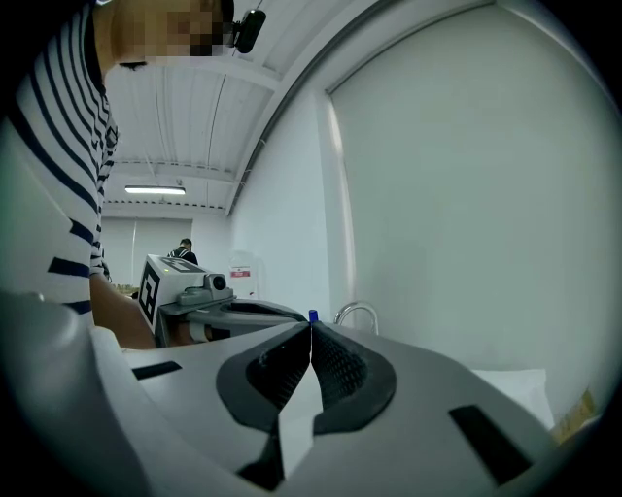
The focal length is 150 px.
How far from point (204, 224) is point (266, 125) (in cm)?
327.2

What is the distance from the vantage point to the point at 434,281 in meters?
0.421

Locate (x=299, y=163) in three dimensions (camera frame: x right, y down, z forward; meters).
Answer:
(-0.076, -0.552, 0.874)

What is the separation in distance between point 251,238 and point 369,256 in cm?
151.8

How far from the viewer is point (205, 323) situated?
0.107 meters

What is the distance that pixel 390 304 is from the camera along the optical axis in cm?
55.0

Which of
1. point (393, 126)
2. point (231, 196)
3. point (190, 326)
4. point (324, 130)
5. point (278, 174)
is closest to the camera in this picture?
point (190, 326)

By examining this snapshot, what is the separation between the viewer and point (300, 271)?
817 mm

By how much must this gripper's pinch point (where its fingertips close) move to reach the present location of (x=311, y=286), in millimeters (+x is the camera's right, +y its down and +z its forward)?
(7, 145, 627)

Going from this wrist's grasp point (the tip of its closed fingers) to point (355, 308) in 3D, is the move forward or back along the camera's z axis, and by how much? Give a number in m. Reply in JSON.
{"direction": "forward", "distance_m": 0.257}

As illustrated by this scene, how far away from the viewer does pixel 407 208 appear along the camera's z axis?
0.511 metres

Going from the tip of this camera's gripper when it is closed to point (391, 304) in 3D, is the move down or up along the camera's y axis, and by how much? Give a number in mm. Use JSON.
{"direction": "down", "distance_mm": 182}

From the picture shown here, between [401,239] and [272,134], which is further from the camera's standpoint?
[272,134]

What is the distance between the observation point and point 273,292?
113.4 cm

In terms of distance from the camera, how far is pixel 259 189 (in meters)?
1.616

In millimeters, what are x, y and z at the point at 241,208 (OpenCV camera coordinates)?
(-1293, -742, 2511)

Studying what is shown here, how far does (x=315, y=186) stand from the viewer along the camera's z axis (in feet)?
2.399

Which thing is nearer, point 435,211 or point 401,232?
point 435,211

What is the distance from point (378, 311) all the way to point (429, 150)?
2.309ft

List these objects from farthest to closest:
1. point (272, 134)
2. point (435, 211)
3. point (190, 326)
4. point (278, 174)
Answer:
1. point (272, 134)
2. point (278, 174)
3. point (435, 211)
4. point (190, 326)

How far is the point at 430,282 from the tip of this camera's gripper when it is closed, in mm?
547

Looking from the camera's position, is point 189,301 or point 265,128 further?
point 265,128

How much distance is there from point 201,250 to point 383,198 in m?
4.301

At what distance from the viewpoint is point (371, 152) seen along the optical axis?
638 mm

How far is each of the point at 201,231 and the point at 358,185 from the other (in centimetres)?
424.2

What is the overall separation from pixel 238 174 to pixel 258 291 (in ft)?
6.317

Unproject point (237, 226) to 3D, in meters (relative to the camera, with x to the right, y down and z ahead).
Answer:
(-1.487, -0.436, 2.755)
